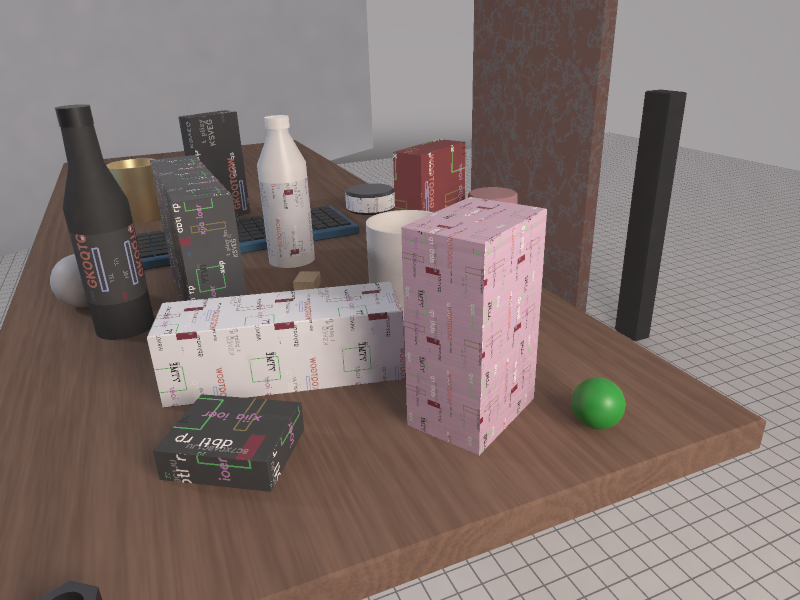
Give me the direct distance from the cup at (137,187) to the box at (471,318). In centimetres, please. 78.1 centimeters
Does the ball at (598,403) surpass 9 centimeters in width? Nope
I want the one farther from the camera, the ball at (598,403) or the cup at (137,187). The cup
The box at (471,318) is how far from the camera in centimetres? 41.1 centimeters
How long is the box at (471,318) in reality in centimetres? 18.7 centimeters
